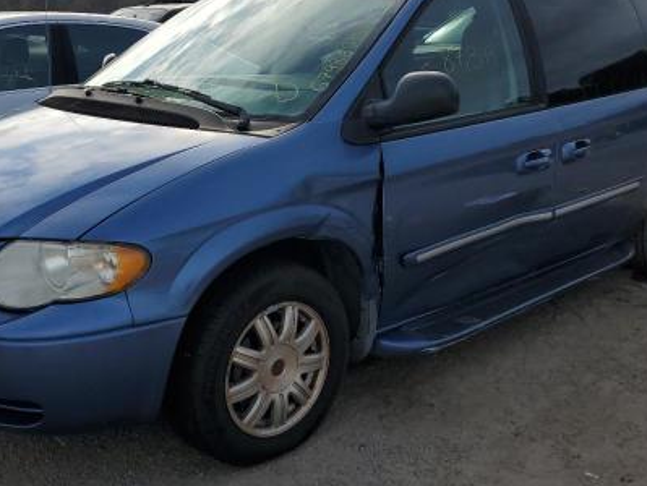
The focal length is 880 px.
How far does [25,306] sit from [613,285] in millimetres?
3555

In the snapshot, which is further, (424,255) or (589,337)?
(589,337)

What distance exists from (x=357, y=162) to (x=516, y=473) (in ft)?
4.04

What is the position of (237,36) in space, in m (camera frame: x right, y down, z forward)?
(-0.37, -0.88, 3.71)

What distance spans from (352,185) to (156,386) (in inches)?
39.1

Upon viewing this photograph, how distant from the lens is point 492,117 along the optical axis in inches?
146

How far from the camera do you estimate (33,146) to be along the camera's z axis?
10.4 feet

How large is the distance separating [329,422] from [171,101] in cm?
140

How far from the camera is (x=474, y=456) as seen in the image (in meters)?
3.25

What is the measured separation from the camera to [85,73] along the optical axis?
20.0ft

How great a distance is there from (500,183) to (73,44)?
3613 mm

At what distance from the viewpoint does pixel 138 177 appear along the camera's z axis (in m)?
2.80

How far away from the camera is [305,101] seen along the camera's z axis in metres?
3.23

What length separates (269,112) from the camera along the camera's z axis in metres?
3.24

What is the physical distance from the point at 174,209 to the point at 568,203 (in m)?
2.15

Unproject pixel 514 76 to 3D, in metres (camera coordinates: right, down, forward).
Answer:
(0.84, -0.73, 3.88)

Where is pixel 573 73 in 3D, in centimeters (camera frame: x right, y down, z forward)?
(118, -80, 414)

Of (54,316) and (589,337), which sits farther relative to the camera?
(589,337)

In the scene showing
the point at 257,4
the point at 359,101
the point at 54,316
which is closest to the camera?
the point at 54,316

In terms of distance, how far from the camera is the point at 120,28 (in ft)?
21.0

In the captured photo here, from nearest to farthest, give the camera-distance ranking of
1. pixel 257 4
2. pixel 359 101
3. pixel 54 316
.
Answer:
pixel 54 316
pixel 359 101
pixel 257 4

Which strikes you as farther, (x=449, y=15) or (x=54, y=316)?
(x=449, y=15)

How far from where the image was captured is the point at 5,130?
11.4ft
